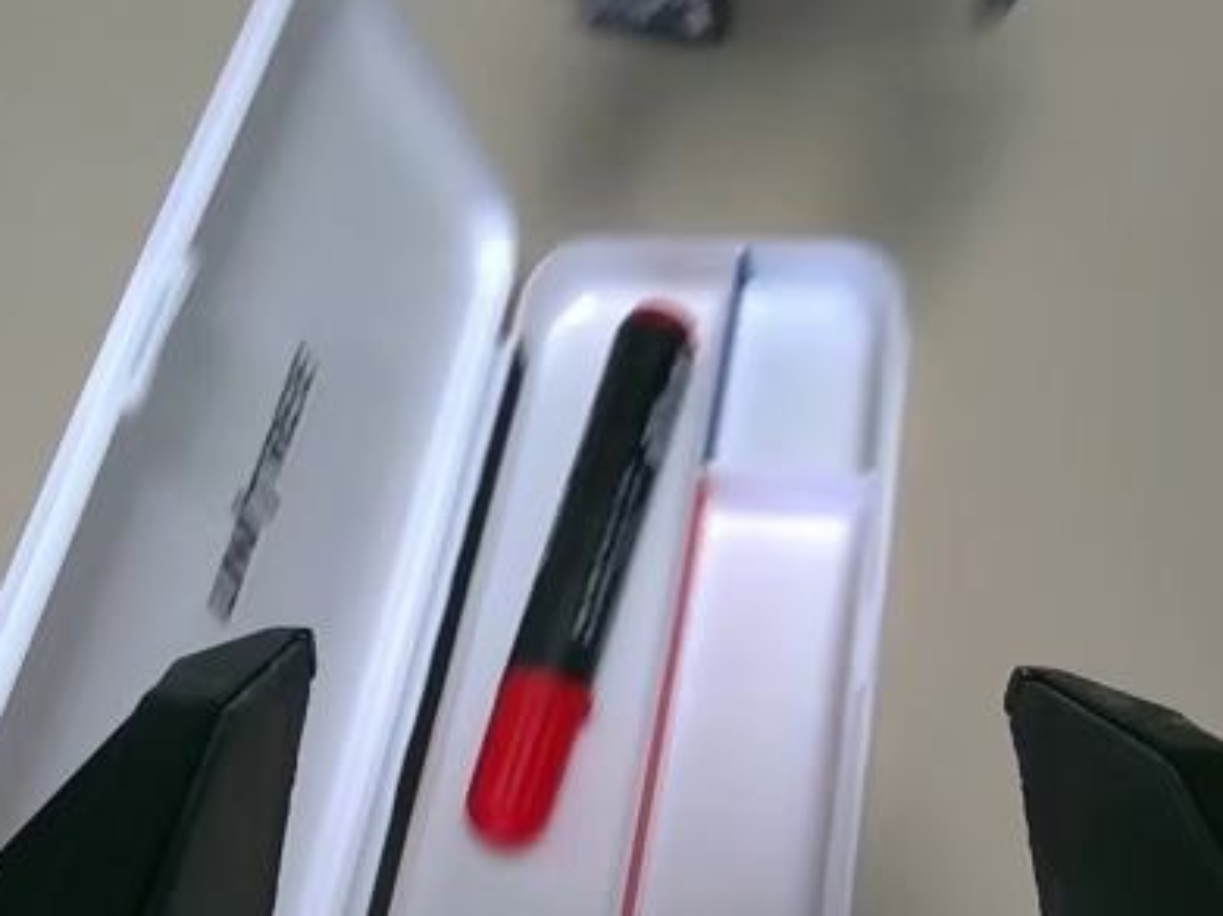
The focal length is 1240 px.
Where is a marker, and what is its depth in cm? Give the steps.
Location: (570, 608)
Opposite edges: (543, 562), (620, 587)
Span in the image = √((620 - 543)² + (587 - 562)²) = 81 px
Actual span ≈ 1.6 cm
Distance from the camera = focal length × actual span / span in the image = 1240 × 1.6 / 81 = 24.5 cm
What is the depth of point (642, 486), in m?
0.259
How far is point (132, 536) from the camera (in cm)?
19.0
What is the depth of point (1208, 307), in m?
0.257
